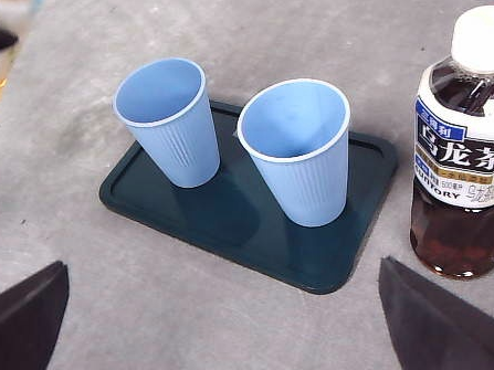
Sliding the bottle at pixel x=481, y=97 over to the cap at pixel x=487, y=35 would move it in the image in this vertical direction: up.
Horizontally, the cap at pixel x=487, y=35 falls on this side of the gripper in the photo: right
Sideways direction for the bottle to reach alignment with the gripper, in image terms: left.
